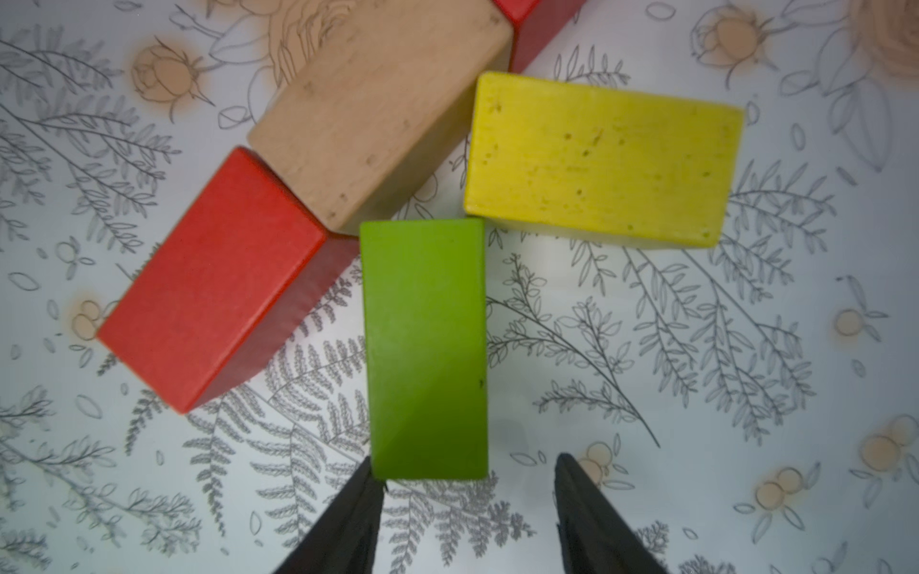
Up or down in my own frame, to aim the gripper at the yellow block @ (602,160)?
Up.
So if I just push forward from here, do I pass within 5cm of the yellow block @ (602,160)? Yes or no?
No.
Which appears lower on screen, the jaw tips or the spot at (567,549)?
The spot at (567,549).
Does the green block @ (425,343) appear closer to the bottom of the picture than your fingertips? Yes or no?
No.
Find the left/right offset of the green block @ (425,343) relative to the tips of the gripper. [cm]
Left by 1.0cm.
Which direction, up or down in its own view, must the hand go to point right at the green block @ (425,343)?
Up.
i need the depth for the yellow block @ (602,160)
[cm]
7.3cm.
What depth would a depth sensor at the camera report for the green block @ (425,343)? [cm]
7.6cm.
